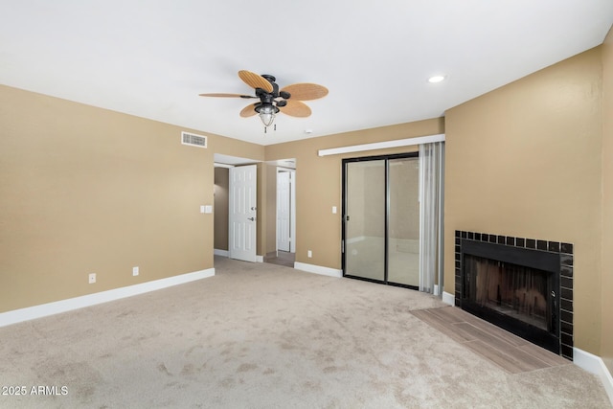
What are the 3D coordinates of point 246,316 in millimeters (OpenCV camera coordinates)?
(-685, 1282, 3199)

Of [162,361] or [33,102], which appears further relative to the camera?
[33,102]

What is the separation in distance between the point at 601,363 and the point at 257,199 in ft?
17.5

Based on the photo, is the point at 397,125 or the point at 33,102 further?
the point at 397,125

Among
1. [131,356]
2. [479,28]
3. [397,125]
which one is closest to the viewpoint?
[479,28]

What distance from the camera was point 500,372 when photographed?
217cm

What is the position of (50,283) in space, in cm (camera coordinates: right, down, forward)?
(-296, 91, 323)

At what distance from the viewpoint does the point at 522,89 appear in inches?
108

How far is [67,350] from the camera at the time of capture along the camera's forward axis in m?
2.46

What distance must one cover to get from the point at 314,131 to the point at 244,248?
3.01 meters

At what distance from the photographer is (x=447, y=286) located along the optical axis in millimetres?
3723

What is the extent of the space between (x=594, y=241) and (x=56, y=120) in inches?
216

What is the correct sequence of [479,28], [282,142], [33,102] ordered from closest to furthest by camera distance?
[479,28]
[33,102]
[282,142]

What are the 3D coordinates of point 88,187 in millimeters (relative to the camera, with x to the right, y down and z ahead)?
(-2755, -218, 3535)

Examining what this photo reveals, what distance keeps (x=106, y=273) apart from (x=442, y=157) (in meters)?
4.80

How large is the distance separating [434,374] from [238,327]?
1.85 metres

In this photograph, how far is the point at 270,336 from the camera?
272cm

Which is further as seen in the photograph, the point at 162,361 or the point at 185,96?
the point at 185,96

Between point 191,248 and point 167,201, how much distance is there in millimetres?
885

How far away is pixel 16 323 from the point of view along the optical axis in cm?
299

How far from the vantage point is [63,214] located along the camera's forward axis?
3.33 m

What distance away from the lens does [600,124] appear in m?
2.20

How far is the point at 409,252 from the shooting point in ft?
14.2
